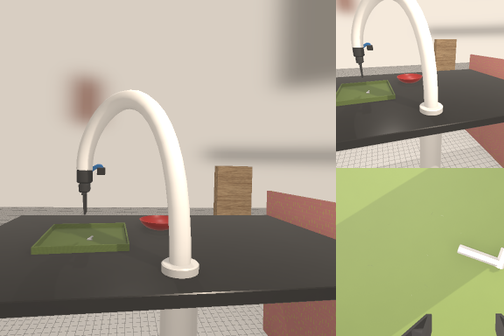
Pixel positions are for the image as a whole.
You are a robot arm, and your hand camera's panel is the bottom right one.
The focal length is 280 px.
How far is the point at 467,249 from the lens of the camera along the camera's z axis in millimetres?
203

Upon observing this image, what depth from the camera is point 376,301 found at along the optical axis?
0.23 m

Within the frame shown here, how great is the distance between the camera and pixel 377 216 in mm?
218

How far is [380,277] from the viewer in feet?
0.73

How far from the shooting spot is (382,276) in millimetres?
223

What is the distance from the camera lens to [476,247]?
20.7 cm

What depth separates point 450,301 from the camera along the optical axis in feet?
0.71
